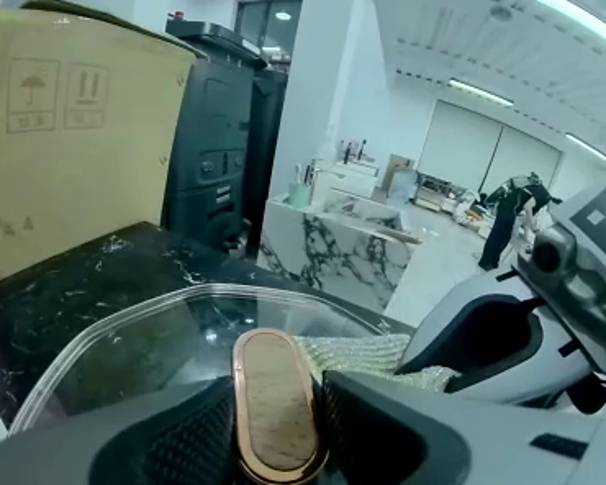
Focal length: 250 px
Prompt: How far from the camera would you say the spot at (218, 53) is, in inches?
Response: 28.7 in

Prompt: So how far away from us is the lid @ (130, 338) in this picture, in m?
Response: 0.166 m

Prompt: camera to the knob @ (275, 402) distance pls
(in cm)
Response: 9.2 cm

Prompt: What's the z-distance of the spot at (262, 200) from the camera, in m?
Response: 1.416 m

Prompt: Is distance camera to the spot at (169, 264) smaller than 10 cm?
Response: no

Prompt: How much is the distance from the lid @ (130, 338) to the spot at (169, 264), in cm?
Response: 12.0 cm

